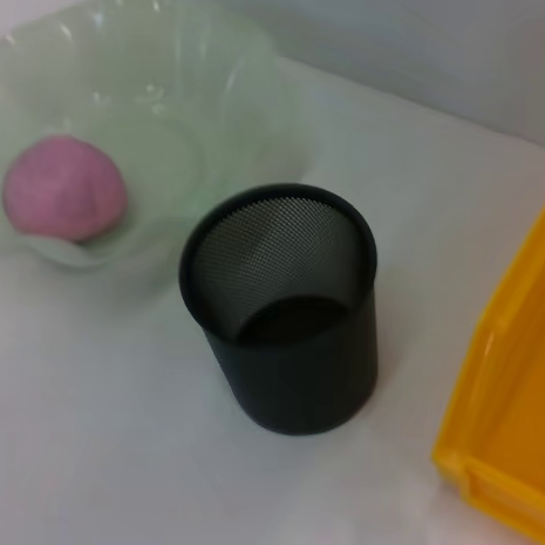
the pink peach aperture needed:
0.064 m
nearest pick (the pale green fruit plate, the pink peach):
the pink peach
distance camera to the black pen holder:
0.387 m
